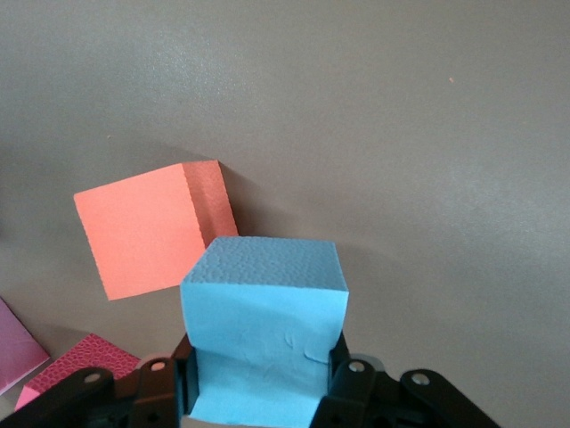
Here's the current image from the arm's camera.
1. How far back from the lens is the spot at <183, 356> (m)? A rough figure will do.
0.12 metres
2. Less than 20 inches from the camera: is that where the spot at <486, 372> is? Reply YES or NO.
YES
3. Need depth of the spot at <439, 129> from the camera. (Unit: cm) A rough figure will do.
21 centimetres
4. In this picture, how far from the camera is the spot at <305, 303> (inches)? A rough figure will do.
5 inches
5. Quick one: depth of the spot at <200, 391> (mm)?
133 millimetres
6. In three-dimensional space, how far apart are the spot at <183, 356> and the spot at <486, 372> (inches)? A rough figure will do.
8 inches
